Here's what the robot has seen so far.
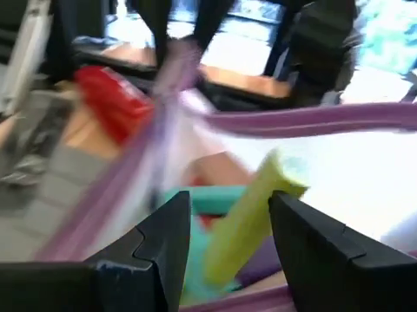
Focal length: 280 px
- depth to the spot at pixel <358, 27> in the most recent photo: 32.2 centimeters
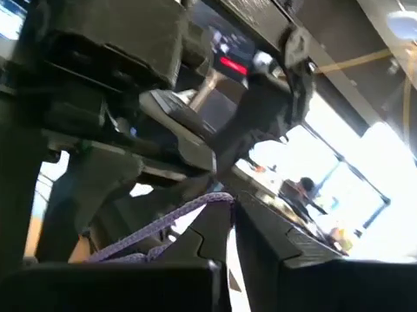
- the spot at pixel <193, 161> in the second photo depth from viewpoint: 18.0 centimeters
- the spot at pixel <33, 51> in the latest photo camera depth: 11.7 centimeters
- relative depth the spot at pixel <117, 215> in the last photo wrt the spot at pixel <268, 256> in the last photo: 24.2 centimeters
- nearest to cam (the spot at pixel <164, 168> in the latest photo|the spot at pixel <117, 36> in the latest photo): The spot at pixel <117, 36> in the latest photo
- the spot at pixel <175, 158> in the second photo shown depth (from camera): 17.5 centimeters
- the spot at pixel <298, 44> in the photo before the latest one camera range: 34.6 centimeters
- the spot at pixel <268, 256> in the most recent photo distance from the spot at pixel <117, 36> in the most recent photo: 9.4 centimeters
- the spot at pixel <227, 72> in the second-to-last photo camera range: 54.1 centimeters
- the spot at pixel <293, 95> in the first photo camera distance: 39.2 centimeters
